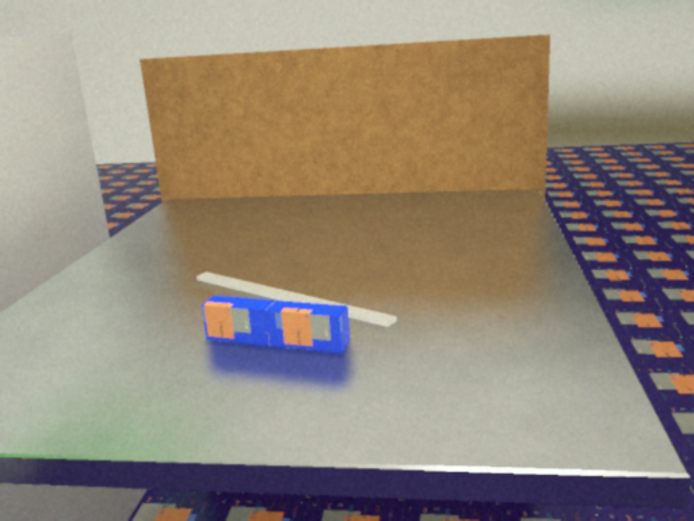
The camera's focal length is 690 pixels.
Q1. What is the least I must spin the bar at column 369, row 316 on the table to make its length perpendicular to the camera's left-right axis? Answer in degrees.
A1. 52

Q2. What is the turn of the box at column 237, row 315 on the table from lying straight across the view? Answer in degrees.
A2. 19

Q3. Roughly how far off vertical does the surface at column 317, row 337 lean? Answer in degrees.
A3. 0

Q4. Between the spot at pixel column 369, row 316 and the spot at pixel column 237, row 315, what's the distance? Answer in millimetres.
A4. 143

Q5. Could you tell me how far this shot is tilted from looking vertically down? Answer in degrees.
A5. 71

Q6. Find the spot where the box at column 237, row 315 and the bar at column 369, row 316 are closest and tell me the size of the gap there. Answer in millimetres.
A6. 49

